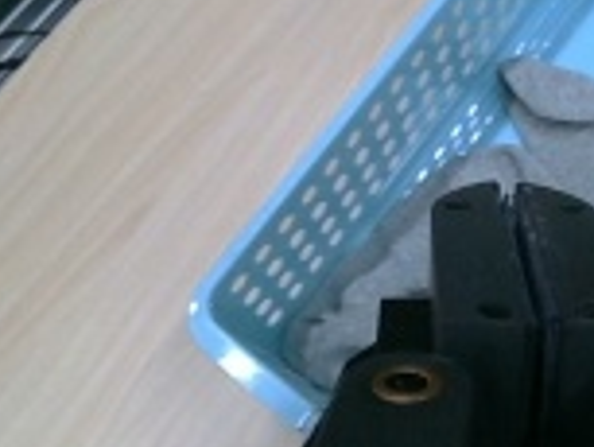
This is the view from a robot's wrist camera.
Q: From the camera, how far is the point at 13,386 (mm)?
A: 429 millimeters.
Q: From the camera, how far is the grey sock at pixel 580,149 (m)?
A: 0.384 meters.
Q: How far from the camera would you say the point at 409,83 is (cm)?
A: 36.8 centimeters.
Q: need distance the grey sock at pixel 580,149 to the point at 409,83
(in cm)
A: 8.9 centimeters.
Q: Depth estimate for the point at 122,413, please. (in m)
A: 0.410 meters.
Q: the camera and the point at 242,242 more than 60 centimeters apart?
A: No.
